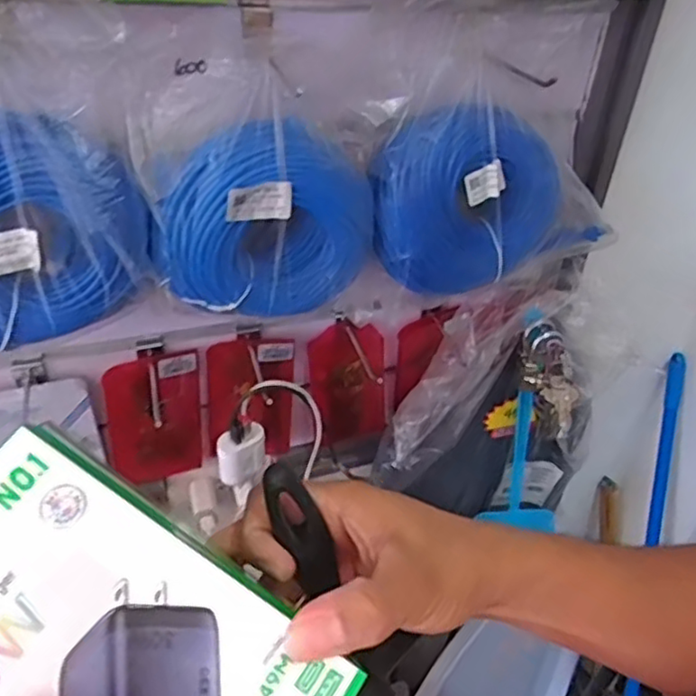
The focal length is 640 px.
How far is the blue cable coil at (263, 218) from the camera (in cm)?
50.5
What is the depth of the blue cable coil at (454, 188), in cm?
57.8
